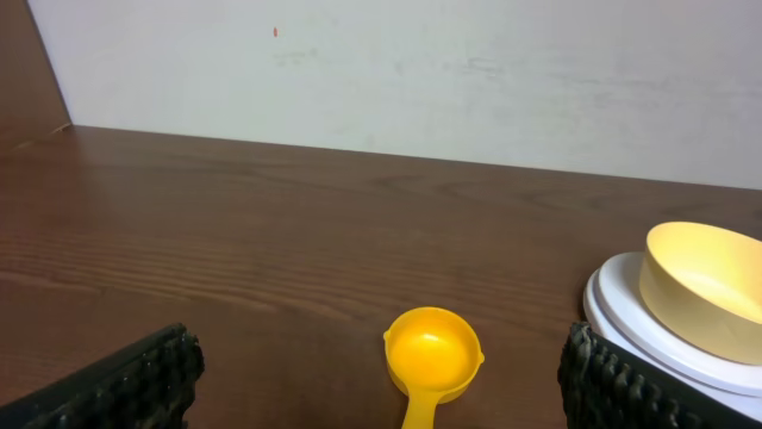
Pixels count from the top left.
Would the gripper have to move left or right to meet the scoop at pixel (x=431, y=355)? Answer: Right.
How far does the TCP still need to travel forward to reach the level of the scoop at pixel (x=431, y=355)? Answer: 14.0 cm.
